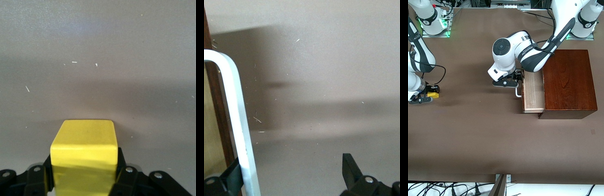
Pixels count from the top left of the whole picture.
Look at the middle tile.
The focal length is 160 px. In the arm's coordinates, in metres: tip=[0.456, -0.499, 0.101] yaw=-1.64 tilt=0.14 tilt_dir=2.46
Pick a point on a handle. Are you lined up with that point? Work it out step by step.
Handle: at (235, 114)
Spot straight below the gripper: (305, 122)
Gap right in the image ≈ -0.037 m
Gap up in the image ≈ 0.061 m
Image right, in the arm's axes = (cos(yaw), sin(yaw)) = (cos(-1.64), sin(-1.64)) = (-0.069, -0.998)
Image up, in the arm's axes = (-sin(yaw), cos(yaw)) = (0.998, -0.069)
Move = gap right × image right + gap up × image up = -0.037 × (-0.069, -0.998) + 0.061 × (0.998, -0.069) = (0.063, 0.033) m
Target = tip + move = (0.456, -0.499) + (0.063, 0.033) = (0.519, -0.466) m
Length of the move = √(0.063² + 0.033²) = 0.071 m
Lined up (within 0.02 m)? 0.071 ≥ 0.02, so no
